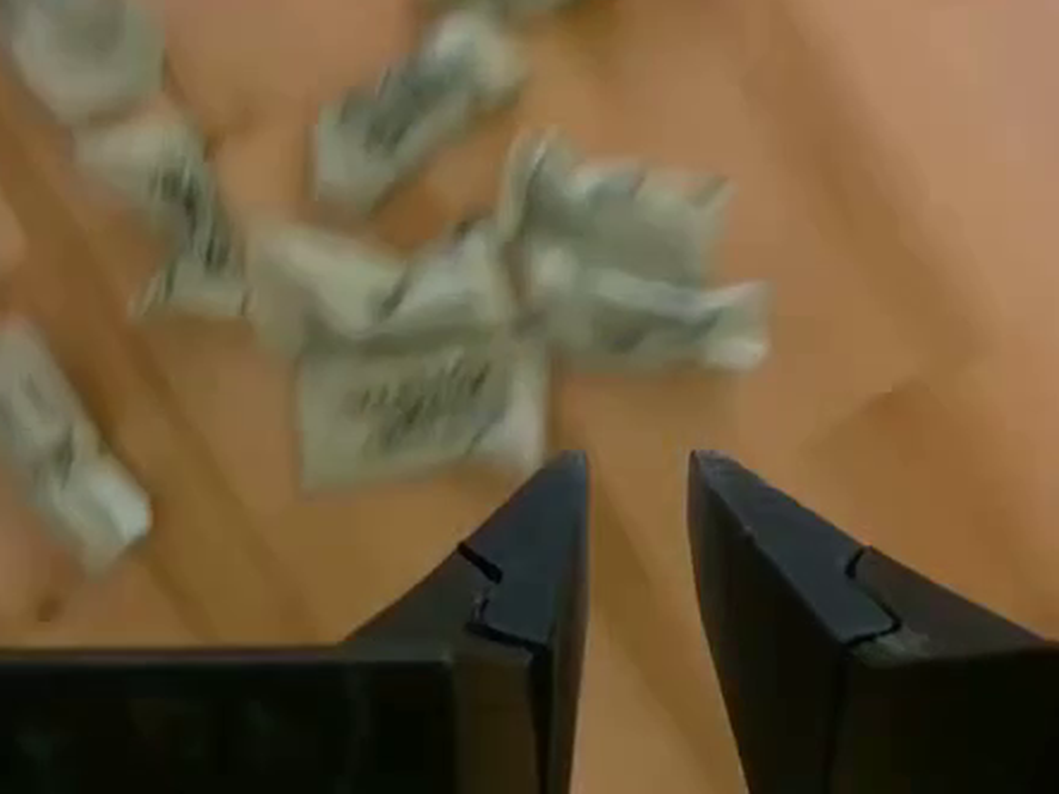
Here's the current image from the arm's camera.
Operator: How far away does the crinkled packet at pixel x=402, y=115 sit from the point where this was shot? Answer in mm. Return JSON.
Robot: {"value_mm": 184}
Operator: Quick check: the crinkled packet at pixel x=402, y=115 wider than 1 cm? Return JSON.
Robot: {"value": true}
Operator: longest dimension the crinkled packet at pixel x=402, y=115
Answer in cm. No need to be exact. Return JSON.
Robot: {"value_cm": 6}
